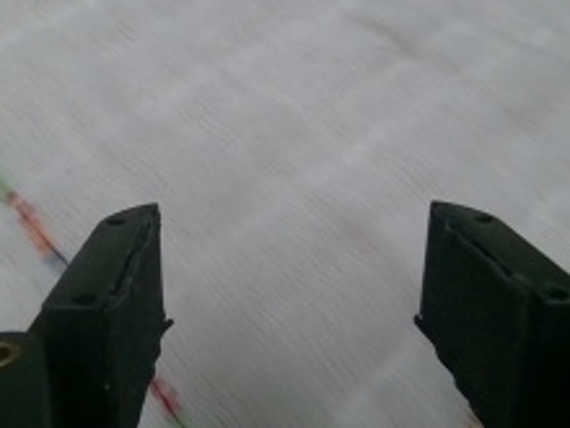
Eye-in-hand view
How far is pixel column 19, row 315 from where the picture was taken? Answer: ~132 millimetres
How far is pixel column 239, row 354 from where the picture was taken? Answer: ~138 millimetres
How far is pixel column 498, row 387 from where the picture was taken? Answer: ~79 millimetres
How far is pixel column 60, row 338 from where the picture was taken? Answer: ~67 millimetres
How far is pixel column 71, row 226 from where the picture was taken? Answer: ~146 millimetres
How far is pixel column 24, row 226 from where the picture was taken? Answer: ~144 millimetres
